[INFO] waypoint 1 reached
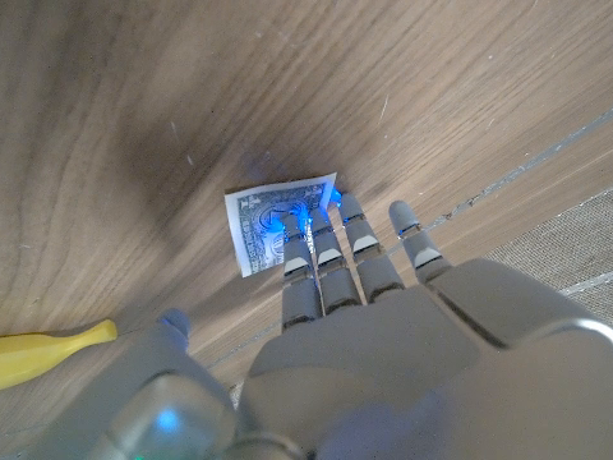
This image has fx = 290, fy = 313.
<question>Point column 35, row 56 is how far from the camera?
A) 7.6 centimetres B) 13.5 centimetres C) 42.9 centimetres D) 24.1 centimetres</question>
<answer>A</answer>
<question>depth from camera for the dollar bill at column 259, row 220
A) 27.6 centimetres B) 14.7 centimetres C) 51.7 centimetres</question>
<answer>B</answer>
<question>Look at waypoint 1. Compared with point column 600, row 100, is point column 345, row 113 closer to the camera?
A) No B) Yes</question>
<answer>B</answer>
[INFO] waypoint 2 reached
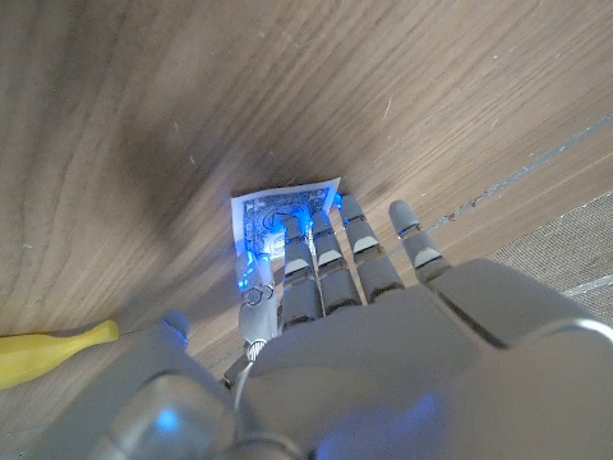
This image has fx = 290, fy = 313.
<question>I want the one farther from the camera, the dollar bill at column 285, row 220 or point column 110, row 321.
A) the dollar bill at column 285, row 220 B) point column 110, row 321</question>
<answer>B</answer>
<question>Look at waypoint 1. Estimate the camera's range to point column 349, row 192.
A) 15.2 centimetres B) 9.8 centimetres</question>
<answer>A</answer>
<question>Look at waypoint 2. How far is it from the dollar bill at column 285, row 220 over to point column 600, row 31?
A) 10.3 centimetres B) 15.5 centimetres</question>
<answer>B</answer>
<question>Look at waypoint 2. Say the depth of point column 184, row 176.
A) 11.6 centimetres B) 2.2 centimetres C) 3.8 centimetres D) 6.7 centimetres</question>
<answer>A</answer>
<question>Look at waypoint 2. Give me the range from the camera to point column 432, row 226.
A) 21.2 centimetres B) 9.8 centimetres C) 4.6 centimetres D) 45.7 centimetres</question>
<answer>A</answer>
